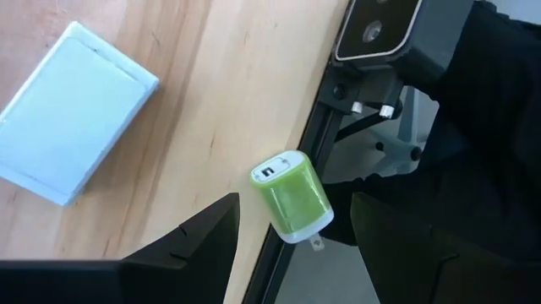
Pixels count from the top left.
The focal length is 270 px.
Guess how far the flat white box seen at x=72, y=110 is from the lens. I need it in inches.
3.8 inches.
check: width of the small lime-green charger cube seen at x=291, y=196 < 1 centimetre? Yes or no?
No.
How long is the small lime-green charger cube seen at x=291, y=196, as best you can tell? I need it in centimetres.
4.2 centimetres.
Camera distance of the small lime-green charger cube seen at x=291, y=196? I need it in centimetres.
12.2 centimetres.
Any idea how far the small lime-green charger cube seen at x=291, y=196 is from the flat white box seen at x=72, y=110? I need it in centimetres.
9.0 centimetres.
